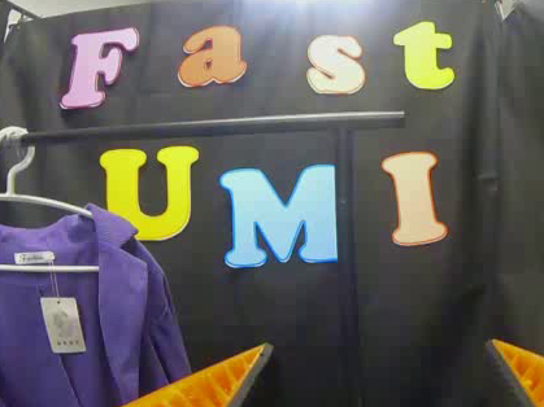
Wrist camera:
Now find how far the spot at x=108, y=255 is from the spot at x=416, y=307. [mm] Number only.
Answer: 926
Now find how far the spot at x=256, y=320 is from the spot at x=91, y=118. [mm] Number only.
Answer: 882
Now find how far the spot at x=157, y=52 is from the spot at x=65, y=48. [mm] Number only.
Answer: 395
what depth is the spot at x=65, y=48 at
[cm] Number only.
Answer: 131.1
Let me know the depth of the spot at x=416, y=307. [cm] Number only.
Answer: 112.5
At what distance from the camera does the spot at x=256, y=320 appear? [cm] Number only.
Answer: 115.5
